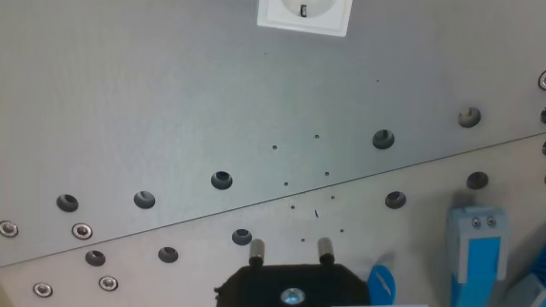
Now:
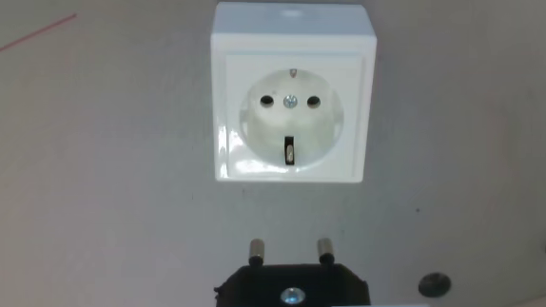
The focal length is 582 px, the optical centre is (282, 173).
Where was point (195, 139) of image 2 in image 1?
[239, 11]
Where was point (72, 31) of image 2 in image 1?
out of view
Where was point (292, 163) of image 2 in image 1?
[305, 16]
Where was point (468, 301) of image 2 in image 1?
[404, 154]
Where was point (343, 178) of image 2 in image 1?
[334, 30]
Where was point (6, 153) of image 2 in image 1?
[114, 6]
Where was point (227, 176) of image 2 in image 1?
[265, 22]
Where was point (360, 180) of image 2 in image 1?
[344, 34]
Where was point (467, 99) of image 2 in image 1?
[415, 3]
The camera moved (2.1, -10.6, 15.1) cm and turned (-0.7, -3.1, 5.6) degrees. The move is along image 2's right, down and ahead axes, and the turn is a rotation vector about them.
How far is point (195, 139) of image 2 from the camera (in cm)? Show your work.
Match in image 1: (239, 11)
Lens distortion: small
Corrected for the turn = (239, 11) rotated by (0.7, 3.1, -5.6) degrees = (254, 7)
Shift in y = 7 - 139 = -132 px
Pixels from centre = 7 - 173 = -166 px
Depth = (focal length * move down - pixels from centre * move ahead) / shift = (582 * (-10.6) - (-166) * 15.1) / (-132) = (-6169.2 - (-2506.6)) / (-132) = -3662.6 / (-132) = 27.7 cm
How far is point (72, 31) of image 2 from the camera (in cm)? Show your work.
Match in image 1: out of view, so can't triangulate
Estimated depth ~ 25.4 cm
